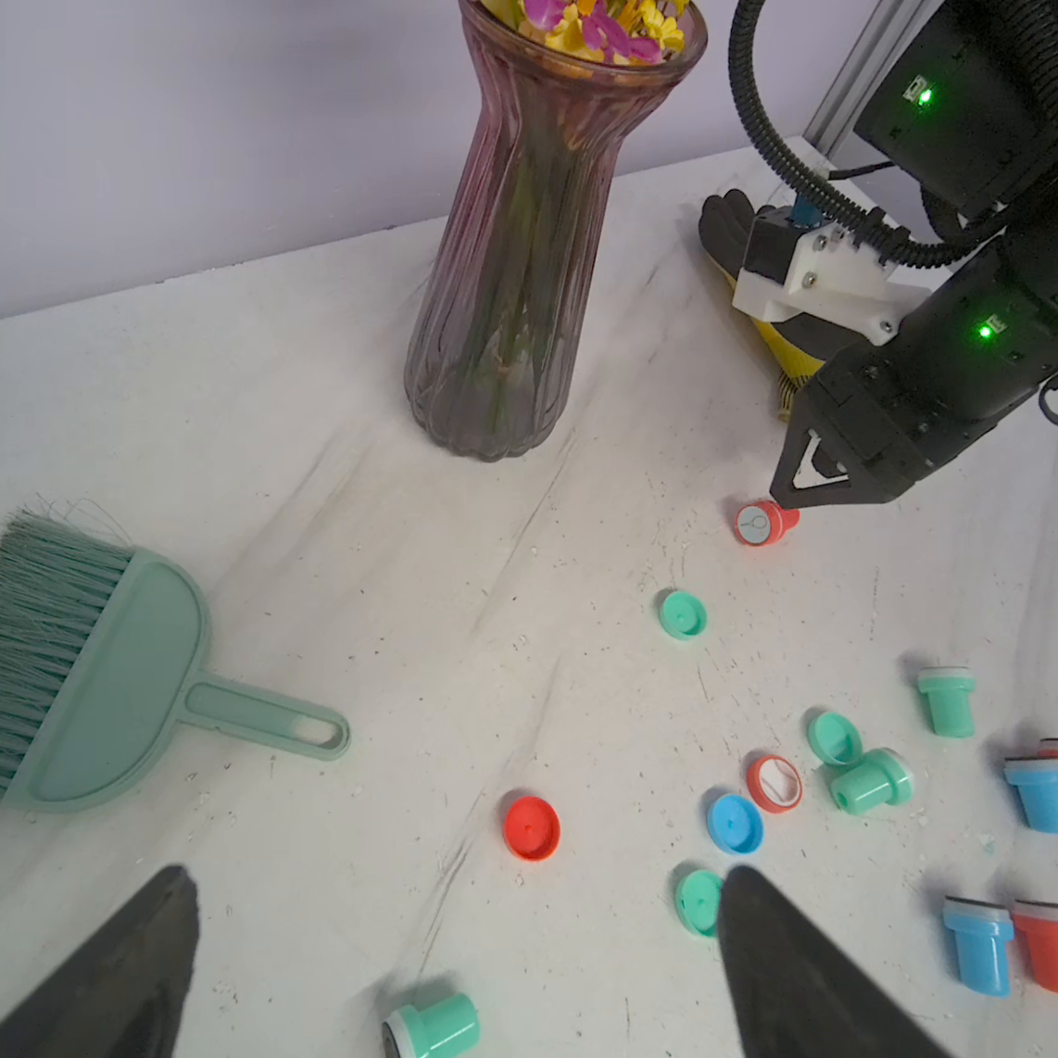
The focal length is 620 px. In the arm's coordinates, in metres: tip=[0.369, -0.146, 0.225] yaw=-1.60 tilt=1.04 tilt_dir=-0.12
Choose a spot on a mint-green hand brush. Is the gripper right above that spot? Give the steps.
Mint-green hand brush: at (57, 681)
Going straight down, the gripper lands at: (398, 945)
Gap right in the image ≈ -0.162 m
Gap up in the image ≈ 0.097 m
Image right, in the arm's axes = (cos(yaw), sin(yaw)) = (cos(-1.60), sin(-1.60)) = (-0.029, -1.000)
Image up, in the arm's axes = (-sin(yaw), cos(yaw)) = (1.000, -0.029)
Move = gap right × image right + gap up × image up = -0.162 × (-0.029, -1.000) + 0.097 × (1.000, -0.029) = (0.102, 0.159) m
Goal = tip + move = (0.369, -0.146) + (0.102, 0.159) = (0.471, 0.013) m
Length of the move = √(0.102² + 0.159²) = 0.189 m
Lined up (within 0.02 m)? 0.189 ≥ 0.02, so no
